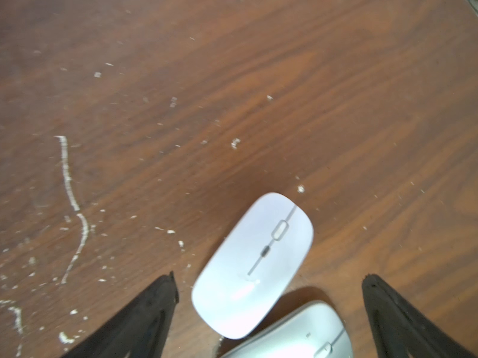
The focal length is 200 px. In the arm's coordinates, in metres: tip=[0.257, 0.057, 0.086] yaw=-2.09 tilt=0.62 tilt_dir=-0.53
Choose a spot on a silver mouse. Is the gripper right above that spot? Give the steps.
Silver mouse: at (300, 331)
Going straight down, the gripper lands at: (265, 259)
Offset right in the image ~ 0.027 m
Offset up in the image ~ -0.048 m
Image right, in the arm's axes = (cos(yaw), sin(yaw)) = (cos(-2.09), sin(-2.09)) = (-0.496, -0.868)
Image up, in the arm's axes = (-sin(yaw), cos(yaw)) = (0.868, -0.496)
Move = offset right * image right + offset up * image up = 0.027 * (-0.496, -0.868) + (-0.048) * (0.868, -0.496) = (-0.055, 0.000) m
Target = tip + move = (0.257, 0.057) + (-0.055, 0.000) = (0.202, 0.057) m
Distance to move = sqrt((-0.055)**2 + 0.000**2) = 0.055 m
Lined up (within 0.02 m)? 0.055 >= 0.02, so no
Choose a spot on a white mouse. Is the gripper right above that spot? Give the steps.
White mouse: at (251, 263)
Going straight down, the gripper lands at: (265, 259)
Offset right in the image ~ -0.010 m
Offset up in the image ~ -0.002 m
Image right, in the arm's axes = (cos(yaw), sin(yaw)) = (cos(-2.09), sin(-2.09)) = (-0.496, -0.868)
Image up, in the arm's axes = (-sin(yaw), cos(yaw)) = (0.868, -0.496)
Move = offset right * image right + offset up * image up = -0.010 * (-0.496, -0.868) + (-0.002) * (0.868, -0.496) = (0.003, 0.010) m
Target = tip + move = (0.257, 0.057) + (0.003, 0.010) = (0.260, 0.067) m
Distance to move = sqrt(0.003**2 + 0.010**2) = 0.010 m
Lined up (within 0.02 m)? 0.010 < 0.02, so yes
